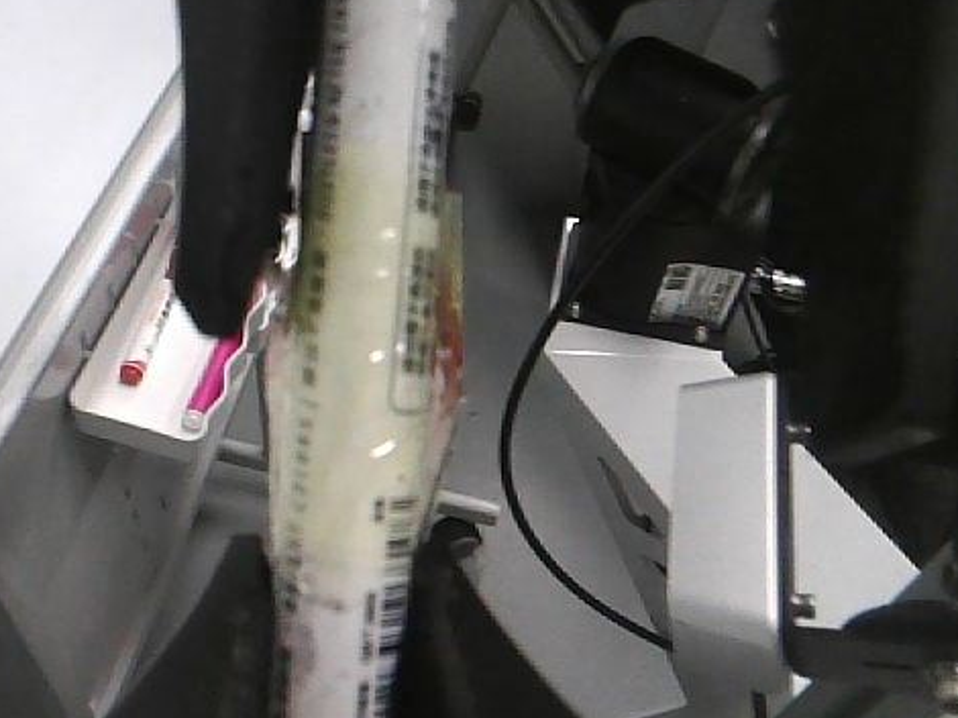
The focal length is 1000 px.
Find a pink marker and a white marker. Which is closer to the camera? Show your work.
Pink marker: at (210, 384), depth: about 61.2 cm
White marker: at (351, 364), depth: about 9.3 cm
Compare the depths: 9.3 < 61.2
Closer: white marker
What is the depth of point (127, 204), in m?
0.498
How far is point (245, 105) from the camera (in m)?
0.093
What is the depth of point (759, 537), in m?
0.221
